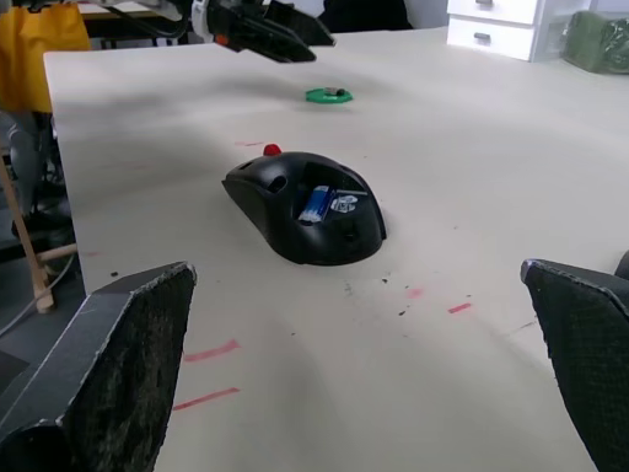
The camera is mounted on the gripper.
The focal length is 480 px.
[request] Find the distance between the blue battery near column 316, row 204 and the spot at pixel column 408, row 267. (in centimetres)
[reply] About 5.2 cm.
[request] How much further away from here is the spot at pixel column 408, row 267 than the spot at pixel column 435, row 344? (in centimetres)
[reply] About 4.8 cm.
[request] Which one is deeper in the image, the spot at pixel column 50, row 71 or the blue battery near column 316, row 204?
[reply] The spot at pixel column 50, row 71.
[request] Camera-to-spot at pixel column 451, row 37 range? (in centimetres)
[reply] About 82.6 cm.
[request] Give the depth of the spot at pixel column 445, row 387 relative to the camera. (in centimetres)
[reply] About 15.4 cm.
